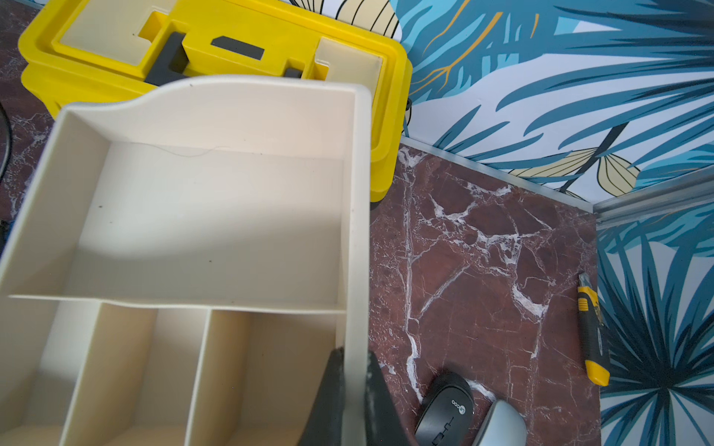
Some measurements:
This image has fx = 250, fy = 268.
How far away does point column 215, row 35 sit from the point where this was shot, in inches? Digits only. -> 9.7
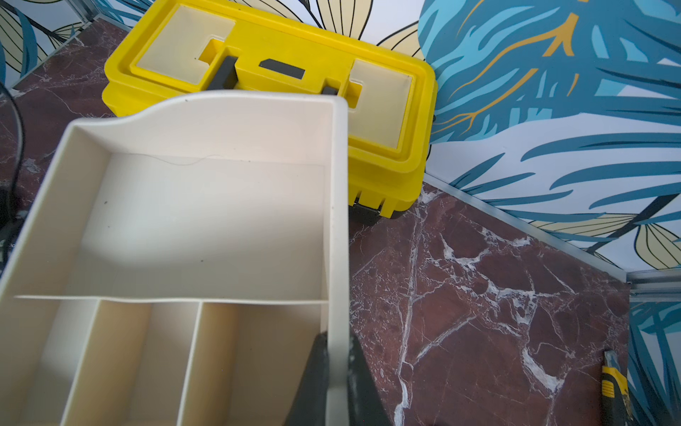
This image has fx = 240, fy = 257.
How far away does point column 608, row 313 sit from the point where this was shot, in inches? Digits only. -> 15.5
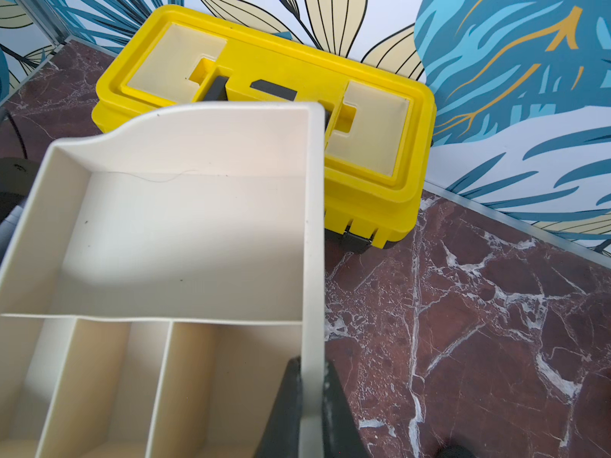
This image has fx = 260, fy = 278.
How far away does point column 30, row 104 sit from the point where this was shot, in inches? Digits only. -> 18.1
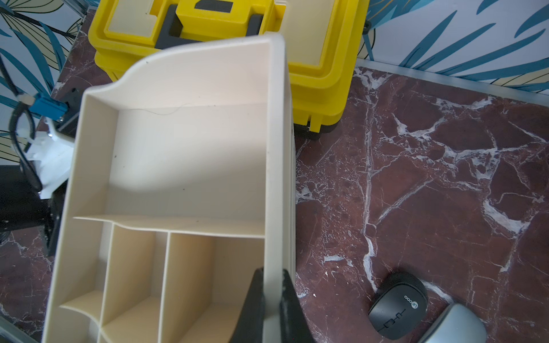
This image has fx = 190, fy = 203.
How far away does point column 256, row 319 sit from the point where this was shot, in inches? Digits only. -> 2.5
